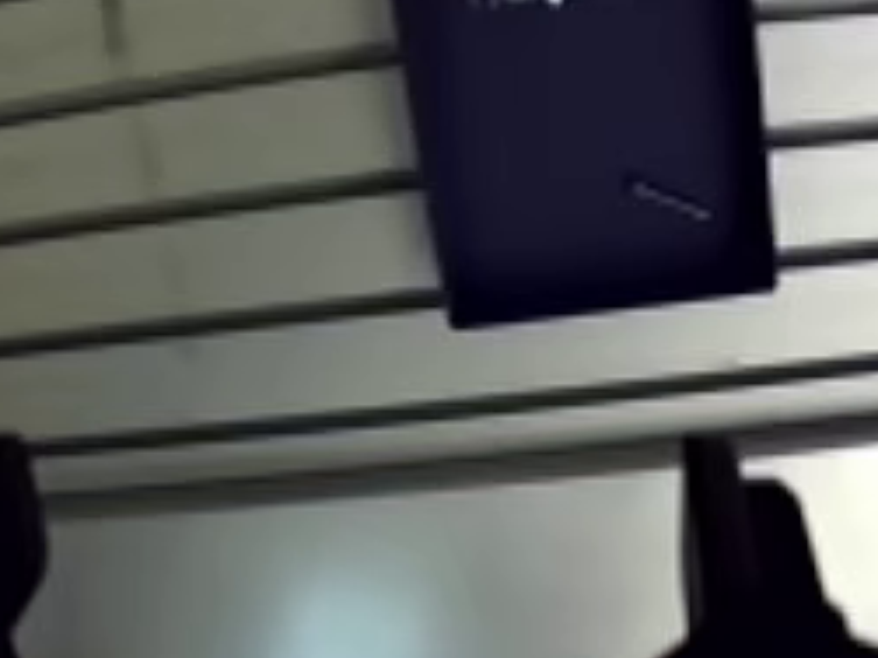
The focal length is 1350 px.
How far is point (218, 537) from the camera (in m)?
0.567
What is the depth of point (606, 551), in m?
0.572
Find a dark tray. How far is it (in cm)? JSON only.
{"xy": [585, 99], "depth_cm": 49.6}
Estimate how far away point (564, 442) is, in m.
0.561
